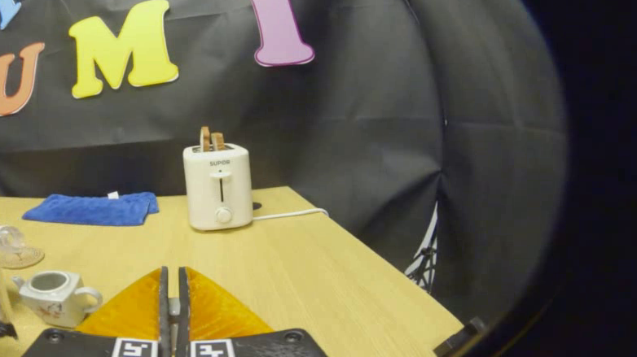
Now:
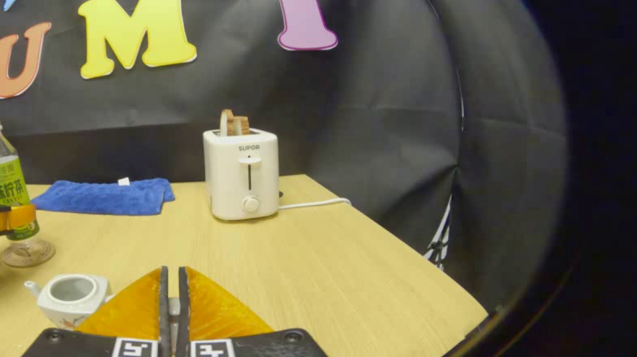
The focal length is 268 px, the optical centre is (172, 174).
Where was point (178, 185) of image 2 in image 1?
[163, 199]
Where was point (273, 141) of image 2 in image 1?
[244, 155]
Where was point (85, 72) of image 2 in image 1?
[76, 92]
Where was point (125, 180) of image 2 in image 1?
[114, 193]
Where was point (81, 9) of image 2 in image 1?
[71, 30]
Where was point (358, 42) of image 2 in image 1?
[337, 53]
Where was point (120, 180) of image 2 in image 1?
[109, 194]
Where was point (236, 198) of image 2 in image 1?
[210, 210]
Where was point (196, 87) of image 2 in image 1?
[178, 105]
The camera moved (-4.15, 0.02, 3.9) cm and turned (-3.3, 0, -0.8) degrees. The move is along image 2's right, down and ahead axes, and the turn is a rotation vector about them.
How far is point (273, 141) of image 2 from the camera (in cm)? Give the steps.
Match in image 1: (244, 155)
Lens distortion: too large to triangulate
Estimated depth ≈ 42.8 cm
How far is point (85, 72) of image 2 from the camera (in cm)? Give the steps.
Match in image 1: (76, 92)
Lens distortion: too large to triangulate
Estimated depth ≈ 74.4 cm
